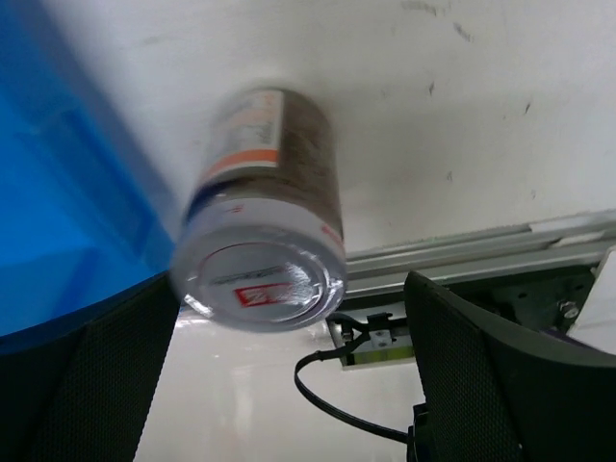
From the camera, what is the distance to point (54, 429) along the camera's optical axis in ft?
0.25

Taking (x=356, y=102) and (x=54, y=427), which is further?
(x=356, y=102)

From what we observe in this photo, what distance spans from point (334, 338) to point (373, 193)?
15.6 cm

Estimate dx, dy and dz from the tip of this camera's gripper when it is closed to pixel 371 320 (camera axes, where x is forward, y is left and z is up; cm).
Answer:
(16.3, -5.8, -5.2)

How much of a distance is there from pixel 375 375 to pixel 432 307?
0.29 meters

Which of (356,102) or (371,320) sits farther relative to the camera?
(371,320)

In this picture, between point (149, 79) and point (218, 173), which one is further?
point (149, 79)

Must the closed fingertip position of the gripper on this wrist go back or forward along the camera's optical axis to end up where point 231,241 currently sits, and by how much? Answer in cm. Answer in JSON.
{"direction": "back", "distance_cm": 3.4}

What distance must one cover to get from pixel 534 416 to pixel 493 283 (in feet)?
0.78

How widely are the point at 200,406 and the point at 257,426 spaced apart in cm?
8.7

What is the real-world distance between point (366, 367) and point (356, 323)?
0.08 meters

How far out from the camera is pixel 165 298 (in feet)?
0.43

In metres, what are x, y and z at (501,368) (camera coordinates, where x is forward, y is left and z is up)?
(0.074, -0.039, -0.026)

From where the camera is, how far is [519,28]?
0.16 meters

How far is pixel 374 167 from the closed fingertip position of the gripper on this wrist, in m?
0.09

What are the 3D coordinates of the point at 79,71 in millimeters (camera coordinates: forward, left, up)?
(172, 106, 76)

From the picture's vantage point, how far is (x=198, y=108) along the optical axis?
18.6 centimetres

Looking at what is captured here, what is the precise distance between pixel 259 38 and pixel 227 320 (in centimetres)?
12.0

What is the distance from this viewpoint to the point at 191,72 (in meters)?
0.17

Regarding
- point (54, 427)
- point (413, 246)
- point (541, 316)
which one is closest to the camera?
point (54, 427)

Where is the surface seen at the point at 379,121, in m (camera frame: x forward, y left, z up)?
(0.192, -0.037, 0.059)

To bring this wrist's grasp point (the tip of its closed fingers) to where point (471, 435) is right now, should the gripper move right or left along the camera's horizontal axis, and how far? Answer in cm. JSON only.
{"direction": "right", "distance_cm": 4.5}

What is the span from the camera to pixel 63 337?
82 millimetres

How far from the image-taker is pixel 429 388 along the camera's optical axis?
119 mm

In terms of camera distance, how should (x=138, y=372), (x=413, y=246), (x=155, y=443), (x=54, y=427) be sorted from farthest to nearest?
(x=155, y=443), (x=413, y=246), (x=138, y=372), (x=54, y=427)

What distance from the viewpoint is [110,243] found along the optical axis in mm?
175

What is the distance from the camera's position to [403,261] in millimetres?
269
